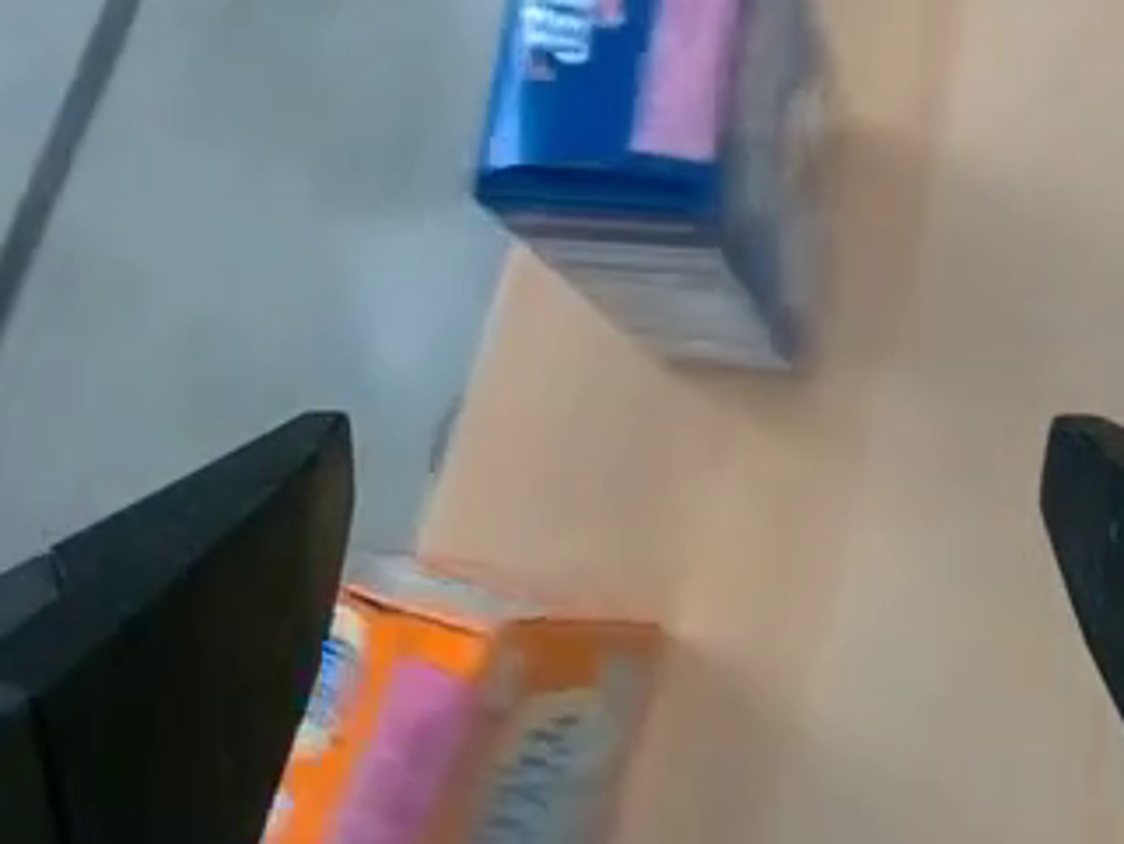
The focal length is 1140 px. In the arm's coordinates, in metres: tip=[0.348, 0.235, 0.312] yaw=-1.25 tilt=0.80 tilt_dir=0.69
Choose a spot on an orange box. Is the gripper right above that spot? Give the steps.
Orange box: at (467, 751)
Where the gripper would land: (912, 616)
Gap right in the picture ≈ -0.053 m
Gap up in the picture ≈ -0.027 m
Picture right, in the arm's axes = (cos(yaw), sin(yaw)) = (cos(-1.25), sin(-1.25)) = (0.315, -0.949)
Picture up, in the arm's axes = (-sin(yaw), cos(yaw)) = (0.949, 0.315)
Move = gap right × picture right + gap up × picture up = -0.053 × (0.315, -0.949) + (-0.027) × (0.949, 0.315) = (-0.042, 0.042) m
New position = tip + move = (0.348, 0.235) + (-0.042, 0.042) = (0.306, 0.277) m
Length of the move = √((-0.042)² + 0.042²) = 0.059 m
Lined up (within 0.02 m)? 0.059 ≥ 0.02, so no
